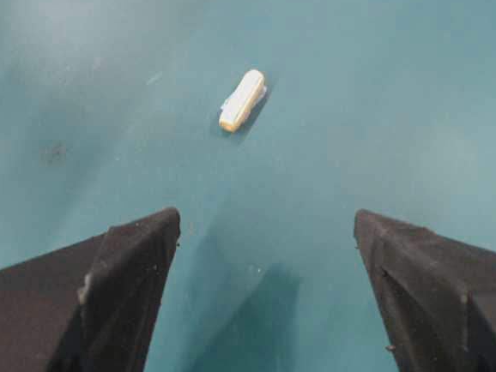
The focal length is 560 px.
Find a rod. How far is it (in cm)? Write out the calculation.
Pixel: (243, 101)
Opposite edges: (222, 128), (263, 73)
Apparent span = sqrt((263 - 222)^2 + (128 - 73)^2) = 69 px
Real span ≈ 2.7 cm
Depth = focal length * real span / apparent span = 560 * 2.7 / 69 = 21.9 cm
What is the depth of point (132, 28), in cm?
22.0
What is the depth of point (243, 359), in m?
0.187
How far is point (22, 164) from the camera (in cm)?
19.6
